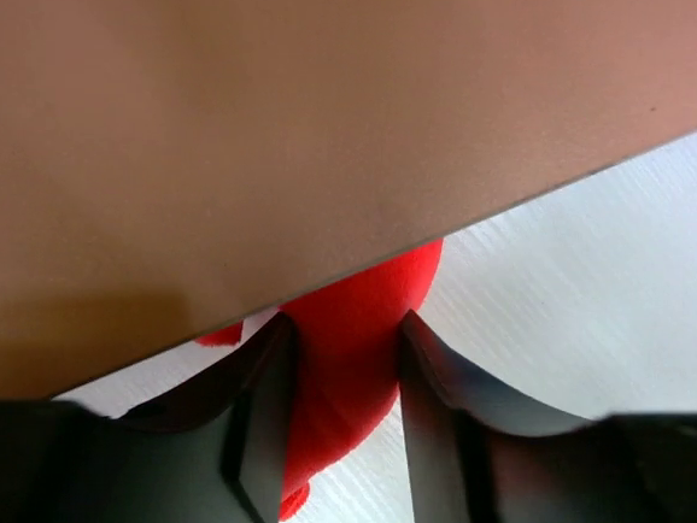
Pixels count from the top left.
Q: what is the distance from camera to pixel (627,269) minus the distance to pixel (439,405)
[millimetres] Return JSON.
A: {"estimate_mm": 134}
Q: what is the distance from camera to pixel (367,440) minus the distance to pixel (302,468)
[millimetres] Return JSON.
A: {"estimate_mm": 53}
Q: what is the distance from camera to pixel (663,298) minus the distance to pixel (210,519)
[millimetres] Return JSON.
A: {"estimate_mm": 147}
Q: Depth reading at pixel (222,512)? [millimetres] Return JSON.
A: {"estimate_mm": 69}
